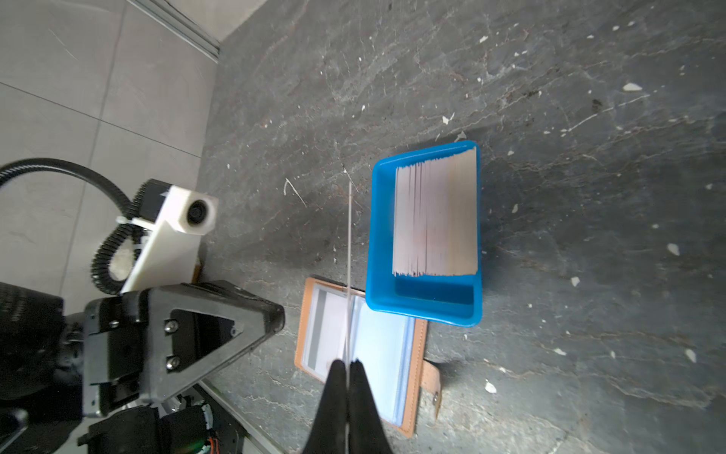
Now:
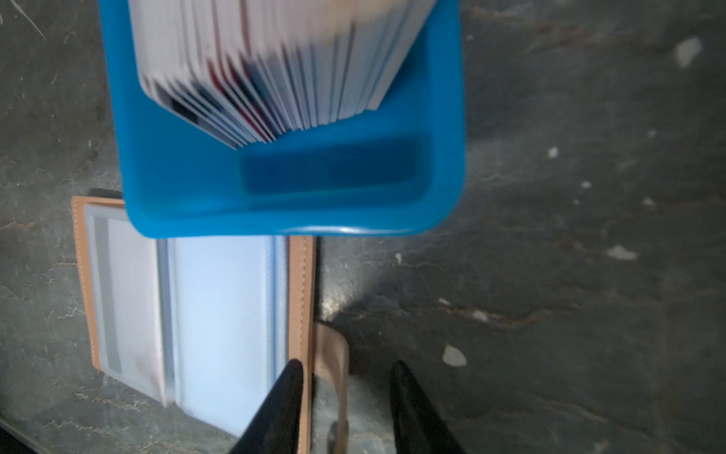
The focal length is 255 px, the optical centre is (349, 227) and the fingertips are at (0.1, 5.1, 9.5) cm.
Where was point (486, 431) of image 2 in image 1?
[506, 429]
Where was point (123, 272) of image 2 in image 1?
[329, 318]
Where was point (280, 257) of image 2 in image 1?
[410, 325]
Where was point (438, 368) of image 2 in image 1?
[483, 392]
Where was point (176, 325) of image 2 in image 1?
[352, 348]
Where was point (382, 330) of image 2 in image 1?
[456, 369]
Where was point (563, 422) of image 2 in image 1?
[541, 428]
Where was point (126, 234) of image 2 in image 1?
[335, 301]
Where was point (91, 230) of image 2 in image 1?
[316, 295]
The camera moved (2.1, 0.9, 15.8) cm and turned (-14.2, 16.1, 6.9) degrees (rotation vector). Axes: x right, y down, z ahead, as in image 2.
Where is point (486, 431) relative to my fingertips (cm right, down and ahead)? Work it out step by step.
Same point in image 1: (506, 429)
Lens distortion: small, but non-square pixels can throw off triangulation
Depth ≈ 8.9 cm
Right of the camera ≈ 4.8 cm
Down from the camera ≈ 6.7 cm
Offset = (right, down, depth) − fingertips = (4.8, 6.7, 8.9) − (0.1, 5.1, 9.5) = (4.7, 1.6, -0.6) cm
Would the fingertips close on that exact spot? maybe
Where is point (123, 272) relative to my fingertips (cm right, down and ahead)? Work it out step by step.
Same point in image 1: (329, 318)
Lens distortion: small
Corrected for the turn = (329, 318) rotated by (14.2, -16.1, -6.9) degrees = (264, 260)
Shift in x = 264 − 123 = 141 px
Pixels from centre = 264 − 349 = -85 px
Depth = (focal length × move right − pixels from centre × move ahead) / shift = (255 × 2.1 − (-85) × 15.8) / 141 = (535.5 − (-1343)) / 141 = 1878.5 / 141 = 13.3 cm
Right of the camera = (x − centre x) × depth / focal length = (123 − 349) × 13.3 / 255 = -11.8 cm
Down from the camera = (y − centre y) × depth / focal length = (272 − 227) × 13.3 / 255 = 2.3 cm
Offset = (right, down, depth) − fingertips = (-11.8, 2.3, 13.3) − (0.1, 5.1, 9.5) = (-11.9, -2.8, 3.8) cm
Would the fingertips close on that exact spot? no
